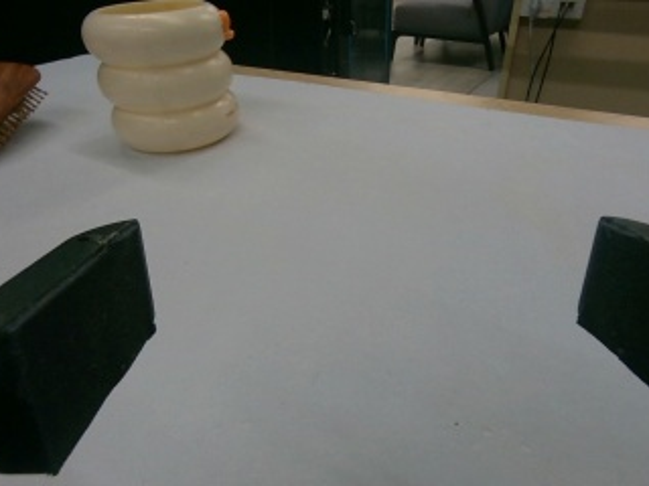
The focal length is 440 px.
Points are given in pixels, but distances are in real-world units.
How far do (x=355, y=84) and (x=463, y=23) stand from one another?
10.301 feet

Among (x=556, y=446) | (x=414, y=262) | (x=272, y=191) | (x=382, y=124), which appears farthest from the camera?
(x=382, y=124)

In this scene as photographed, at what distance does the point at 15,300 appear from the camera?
0.202ft

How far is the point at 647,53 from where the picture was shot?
3.920 ft

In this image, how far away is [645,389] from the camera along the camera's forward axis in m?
0.152

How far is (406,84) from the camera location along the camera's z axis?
295.1 centimetres

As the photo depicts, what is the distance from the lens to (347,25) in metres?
1.554

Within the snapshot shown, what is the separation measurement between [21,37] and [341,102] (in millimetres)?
606

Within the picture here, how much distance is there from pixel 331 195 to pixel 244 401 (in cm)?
15.5

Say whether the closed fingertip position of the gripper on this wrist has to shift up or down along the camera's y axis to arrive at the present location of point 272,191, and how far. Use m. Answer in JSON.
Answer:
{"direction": "up", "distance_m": 0.041}

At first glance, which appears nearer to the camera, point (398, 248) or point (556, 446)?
point (556, 446)

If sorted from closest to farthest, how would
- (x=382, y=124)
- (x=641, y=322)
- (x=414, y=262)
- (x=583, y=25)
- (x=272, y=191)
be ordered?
(x=641, y=322) → (x=414, y=262) → (x=272, y=191) → (x=382, y=124) → (x=583, y=25)

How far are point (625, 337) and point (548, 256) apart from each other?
15.0 centimetres

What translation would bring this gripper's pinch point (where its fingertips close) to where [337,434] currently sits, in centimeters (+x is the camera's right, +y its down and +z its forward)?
(-0.7, 5.8, 3.6)

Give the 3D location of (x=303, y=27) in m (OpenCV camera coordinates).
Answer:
(-0.074, -0.752, 1.529)

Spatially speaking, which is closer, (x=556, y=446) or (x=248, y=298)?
(x=556, y=446)

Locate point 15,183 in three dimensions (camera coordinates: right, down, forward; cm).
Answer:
(-22.2, -4.3, 31.9)

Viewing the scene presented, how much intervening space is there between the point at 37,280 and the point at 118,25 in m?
0.289

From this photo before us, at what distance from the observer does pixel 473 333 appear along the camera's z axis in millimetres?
179

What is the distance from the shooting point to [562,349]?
16.9cm

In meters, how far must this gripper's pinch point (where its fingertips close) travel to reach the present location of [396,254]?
0.119

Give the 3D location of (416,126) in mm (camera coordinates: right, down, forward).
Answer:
(79, -100, 375)

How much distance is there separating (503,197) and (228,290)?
0.174m

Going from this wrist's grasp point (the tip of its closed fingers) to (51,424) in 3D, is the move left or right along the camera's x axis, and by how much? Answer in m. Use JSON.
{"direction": "left", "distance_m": 0.050}

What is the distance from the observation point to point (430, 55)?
3599 mm

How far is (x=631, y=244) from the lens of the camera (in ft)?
0.249

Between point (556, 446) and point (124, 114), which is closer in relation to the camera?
point (556, 446)
